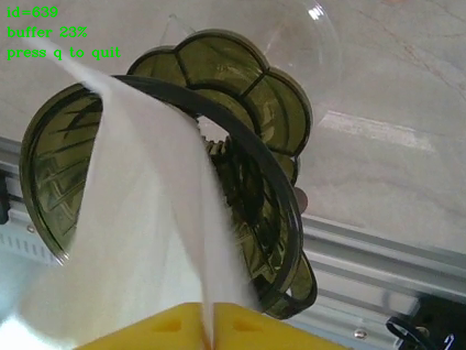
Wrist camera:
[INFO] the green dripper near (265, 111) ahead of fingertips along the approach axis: 12.0 centimetres
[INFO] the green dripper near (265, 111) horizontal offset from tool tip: right 2.8 centimetres
